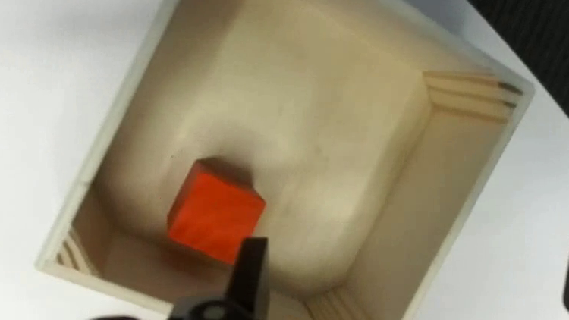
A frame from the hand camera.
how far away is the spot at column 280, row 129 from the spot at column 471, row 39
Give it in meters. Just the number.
0.100
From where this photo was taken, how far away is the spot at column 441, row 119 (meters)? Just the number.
0.251
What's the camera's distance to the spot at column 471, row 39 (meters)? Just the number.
0.261
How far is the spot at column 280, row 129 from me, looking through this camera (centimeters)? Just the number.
25.0
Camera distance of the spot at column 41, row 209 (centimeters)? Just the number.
23.5
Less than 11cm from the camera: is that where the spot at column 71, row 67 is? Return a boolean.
False
